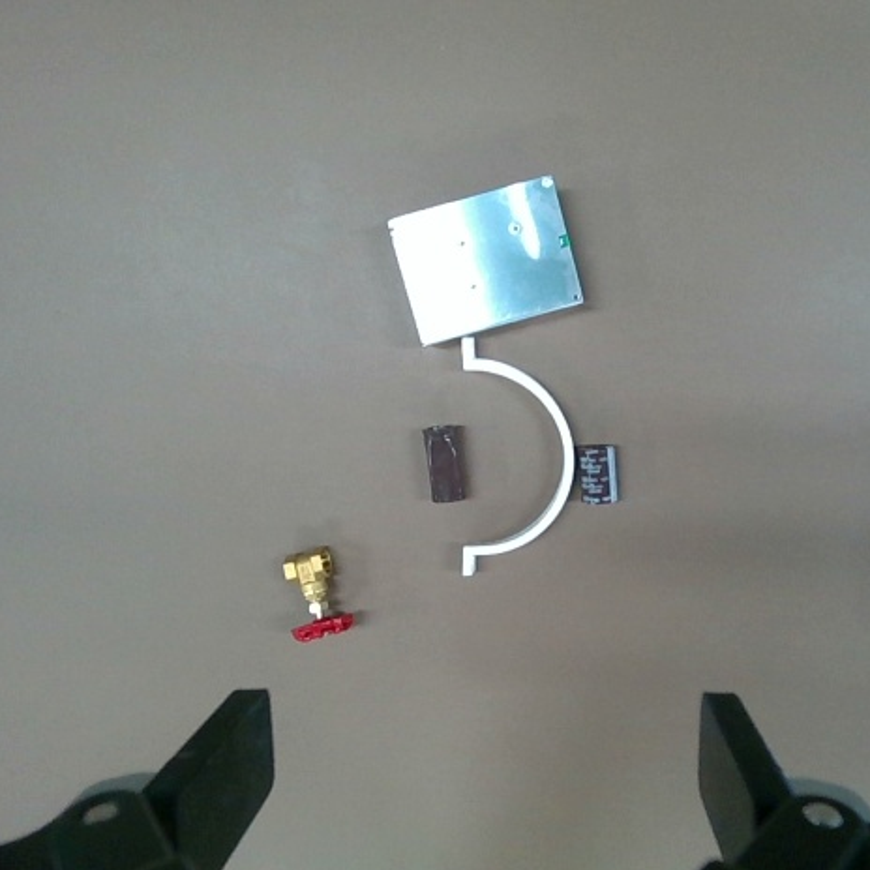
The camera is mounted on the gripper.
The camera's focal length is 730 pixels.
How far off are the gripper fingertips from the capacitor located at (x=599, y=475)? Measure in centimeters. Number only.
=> 44.3
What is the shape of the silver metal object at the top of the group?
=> Rectangular and box-like
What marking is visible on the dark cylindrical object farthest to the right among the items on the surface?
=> Light printed text and a pale stripe
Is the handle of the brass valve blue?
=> No, the handle of the brass valve is red.
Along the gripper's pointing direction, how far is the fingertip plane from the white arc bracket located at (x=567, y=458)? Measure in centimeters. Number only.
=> 43.5
